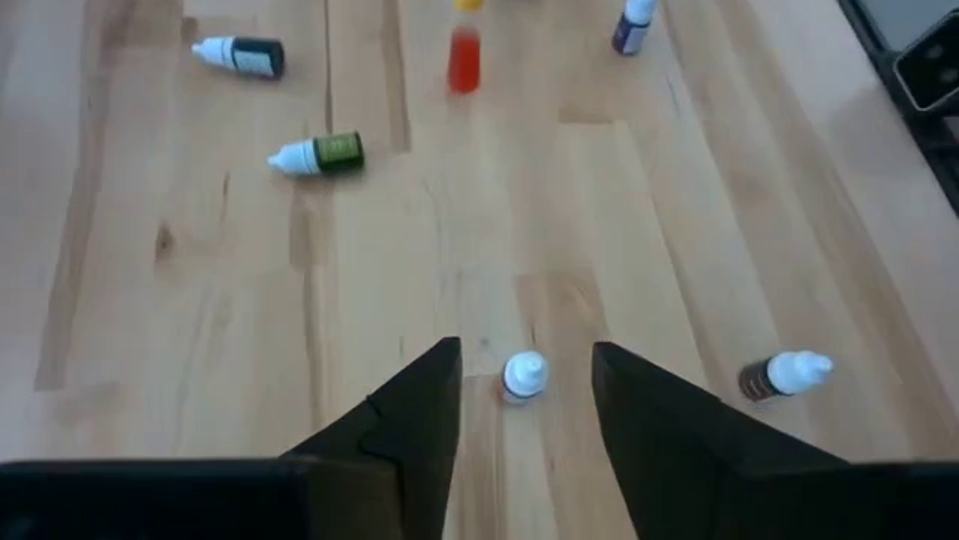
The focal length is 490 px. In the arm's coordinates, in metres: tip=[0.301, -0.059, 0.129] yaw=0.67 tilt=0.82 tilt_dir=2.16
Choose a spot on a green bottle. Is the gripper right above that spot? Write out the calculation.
Green bottle: pixel (318, 153)
Going straight down, the gripper lands at: (485, 440)
Error right in the image ≈ -0.087 m
Error up in the image ≈ 0.134 m
Image right, in the arm's axes = (cos(yaw), sin(yaw)) = (cos(0.67), sin(0.67)) = (0.784, 0.621)
Image up, in the arm's axes = (-sin(yaw), cos(yaw)) = (-0.621, 0.784)
Move = error right × image right + error up × image up = -0.087 × (0.784, 0.621) + 0.134 × (-0.621, 0.784) = (-0.151, 0.051) m
New position = tip + move = (0.301, -0.059) + (-0.151, 0.051) = (0.150, -0.008) m
Length of the move = √((-0.151)² + 0.051²) = 0.159 m
Lined up (within 0.02 m)? 0.159 ≥ 0.02, so no
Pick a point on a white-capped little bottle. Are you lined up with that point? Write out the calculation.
White-capped little bottle: pixel (523, 374)
Going straight down, the gripper lands at: (485, 440)
Error right in the image ≈ 0.013 m
Error up in the image ≈ 0.021 m
Image right, in the arm's axes = (cos(yaw), sin(yaw)) = (cos(0.67), sin(0.67)) = (0.784, 0.621)
Image up, in the arm's axes = (-sin(yaw), cos(yaw)) = (-0.621, 0.784)
Move = error right × image right + error up × image up = 0.013 × (0.784, 0.621) + 0.021 × (-0.621, 0.784) = (-0.003, 0.025) m
New position = tip + move = (0.301, -0.059) + (-0.003, 0.025) = (0.298, -0.034) m
Length of the move = √((-0.003)² + 0.025²) = 0.025 m
Lined up (within 0.02 m)? 0.025 ≥ 0.02, so no
